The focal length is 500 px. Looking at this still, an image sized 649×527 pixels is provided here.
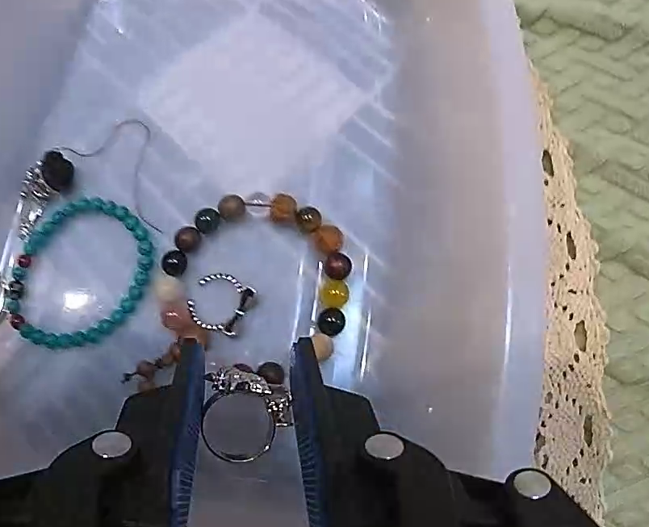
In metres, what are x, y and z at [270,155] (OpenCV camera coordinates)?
(-0.021, -0.043, 0.195)

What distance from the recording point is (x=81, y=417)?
159 mm

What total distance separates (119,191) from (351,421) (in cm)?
13.9

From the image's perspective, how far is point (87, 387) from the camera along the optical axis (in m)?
0.162

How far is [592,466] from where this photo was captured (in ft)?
0.458

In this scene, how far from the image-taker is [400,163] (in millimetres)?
195

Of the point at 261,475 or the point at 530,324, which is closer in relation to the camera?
the point at 530,324

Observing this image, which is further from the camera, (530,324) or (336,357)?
(336,357)

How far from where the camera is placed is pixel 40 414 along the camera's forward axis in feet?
0.515

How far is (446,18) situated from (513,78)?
0.161 feet

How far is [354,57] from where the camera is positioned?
211 millimetres

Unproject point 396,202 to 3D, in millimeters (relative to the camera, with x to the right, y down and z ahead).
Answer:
(28, -23, 189)

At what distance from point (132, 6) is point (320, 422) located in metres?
0.216

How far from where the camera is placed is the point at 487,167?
0.427 feet

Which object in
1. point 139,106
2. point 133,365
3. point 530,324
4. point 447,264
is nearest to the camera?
point 530,324

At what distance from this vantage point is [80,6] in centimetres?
19.8

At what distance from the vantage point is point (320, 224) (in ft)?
0.598

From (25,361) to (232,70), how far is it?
5.90 inches

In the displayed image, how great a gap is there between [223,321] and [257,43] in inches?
4.97

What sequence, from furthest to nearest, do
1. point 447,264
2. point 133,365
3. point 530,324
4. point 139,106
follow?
point 139,106 → point 133,365 → point 447,264 → point 530,324

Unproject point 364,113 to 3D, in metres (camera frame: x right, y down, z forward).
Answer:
(0.018, -0.063, 0.204)

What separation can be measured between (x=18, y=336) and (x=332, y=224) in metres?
0.129
